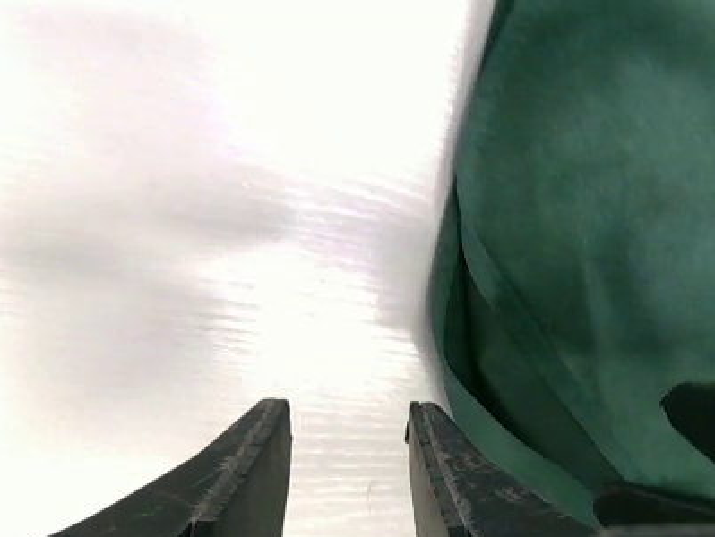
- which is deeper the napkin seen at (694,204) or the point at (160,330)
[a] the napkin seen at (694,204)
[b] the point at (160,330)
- [a] the napkin seen at (694,204)
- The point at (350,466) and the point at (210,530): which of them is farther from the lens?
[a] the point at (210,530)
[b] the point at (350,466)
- [b] the point at (350,466)
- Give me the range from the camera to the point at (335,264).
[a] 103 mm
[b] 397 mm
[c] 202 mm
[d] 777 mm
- [c] 202 mm
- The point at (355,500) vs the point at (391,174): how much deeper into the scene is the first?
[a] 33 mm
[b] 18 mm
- [a] 33 mm
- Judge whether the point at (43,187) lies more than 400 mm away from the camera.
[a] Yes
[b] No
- [b] No
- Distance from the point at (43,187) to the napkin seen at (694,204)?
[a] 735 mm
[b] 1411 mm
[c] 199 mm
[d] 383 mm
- [c] 199 mm
